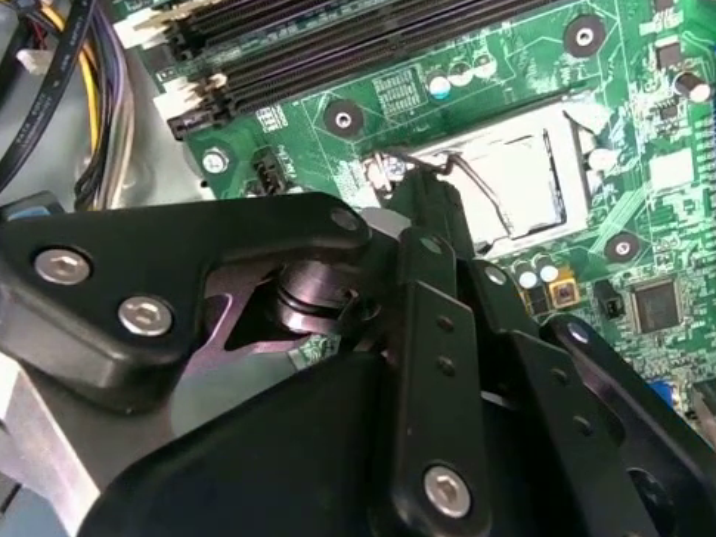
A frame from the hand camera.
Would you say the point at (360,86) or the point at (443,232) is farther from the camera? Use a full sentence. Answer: From the camera's viewpoint, the farther of the point at (360,86) and the point at (443,232) is the point at (360,86).
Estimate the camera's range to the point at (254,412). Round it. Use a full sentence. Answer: Measured from the camera, the point at (254,412) is 3 inches away.
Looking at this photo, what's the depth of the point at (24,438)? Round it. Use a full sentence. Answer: In camera coordinates, the point at (24,438) has a depth of 3 inches.
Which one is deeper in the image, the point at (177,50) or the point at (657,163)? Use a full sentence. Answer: Of the point at (657,163) and the point at (177,50), the one with the larger depth is the point at (657,163).
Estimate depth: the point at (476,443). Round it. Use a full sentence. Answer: The image puts the point at (476,443) at a depth of 3 inches.
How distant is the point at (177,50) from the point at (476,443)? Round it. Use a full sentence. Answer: Going straight from the point at (476,443) to the point at (177,50) covers 5 inches.
